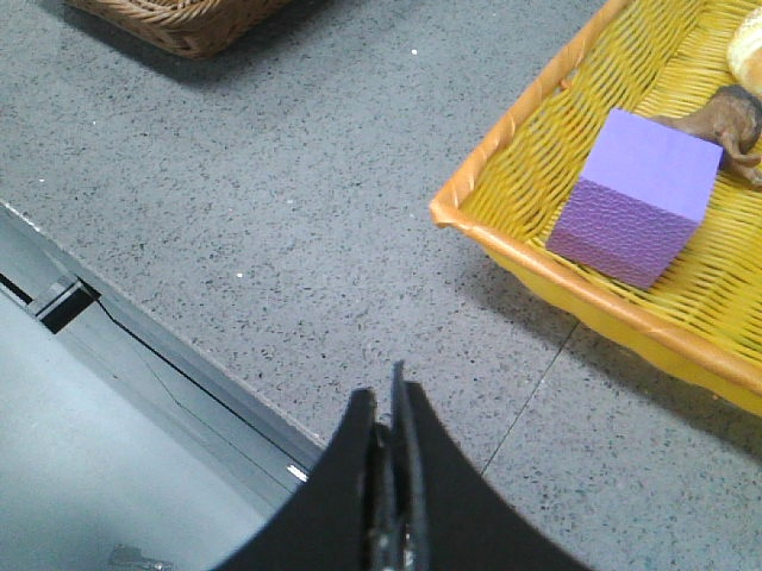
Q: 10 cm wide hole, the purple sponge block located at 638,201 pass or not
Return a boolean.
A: True
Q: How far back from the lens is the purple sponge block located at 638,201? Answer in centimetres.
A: 28.2 cm
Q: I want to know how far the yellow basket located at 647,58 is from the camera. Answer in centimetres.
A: 42.1 cm
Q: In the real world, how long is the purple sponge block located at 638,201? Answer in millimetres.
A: 81 mm
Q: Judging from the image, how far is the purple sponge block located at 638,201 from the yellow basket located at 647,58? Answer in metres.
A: 0.194 m
